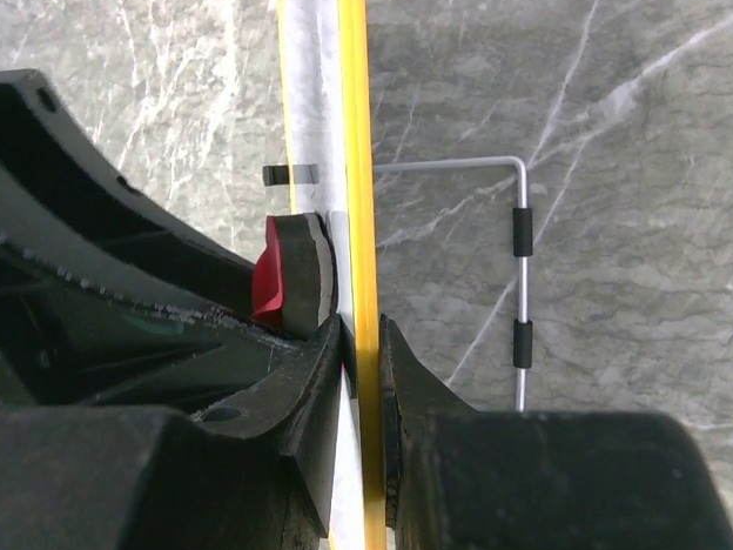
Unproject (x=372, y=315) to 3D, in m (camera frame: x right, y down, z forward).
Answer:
(0.002, 0.010, 0.114)

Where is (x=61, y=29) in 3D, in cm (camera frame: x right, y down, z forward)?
(-29.9, -24.1, 45.4)

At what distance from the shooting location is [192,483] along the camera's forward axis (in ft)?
0.129

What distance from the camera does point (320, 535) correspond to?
0.315 ft

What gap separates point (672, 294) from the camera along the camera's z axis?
0.715ft

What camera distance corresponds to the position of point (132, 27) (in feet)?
1.297

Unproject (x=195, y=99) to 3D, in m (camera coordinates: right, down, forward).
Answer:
(-0.137, -0.141, 0.370)

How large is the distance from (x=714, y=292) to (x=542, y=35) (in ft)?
0.488

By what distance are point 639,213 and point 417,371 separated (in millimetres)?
179

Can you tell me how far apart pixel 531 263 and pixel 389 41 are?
0.505 ft

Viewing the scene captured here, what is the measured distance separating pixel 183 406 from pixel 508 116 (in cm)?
20.7

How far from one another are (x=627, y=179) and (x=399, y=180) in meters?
0.126

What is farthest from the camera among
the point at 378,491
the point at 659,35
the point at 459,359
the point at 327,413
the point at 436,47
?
the point at 459,359

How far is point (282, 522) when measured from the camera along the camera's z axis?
0.224 feet

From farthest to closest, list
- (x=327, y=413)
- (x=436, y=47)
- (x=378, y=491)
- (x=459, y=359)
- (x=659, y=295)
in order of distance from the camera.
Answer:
(x=459, y=359) → (x=436, y=47) → (x=659, y=295) → (x=378, y=491) → (x=327, y=413)

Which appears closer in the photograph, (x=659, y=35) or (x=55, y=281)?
(x=55, y=281)

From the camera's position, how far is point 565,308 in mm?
246

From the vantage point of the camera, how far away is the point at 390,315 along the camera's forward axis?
0.308m

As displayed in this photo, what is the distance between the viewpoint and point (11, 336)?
116 mm

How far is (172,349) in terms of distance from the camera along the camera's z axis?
0.464ft

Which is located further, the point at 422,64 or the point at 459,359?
the point at 459,359

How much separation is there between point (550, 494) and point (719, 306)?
0.768 ft

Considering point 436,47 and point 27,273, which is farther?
point 436,47
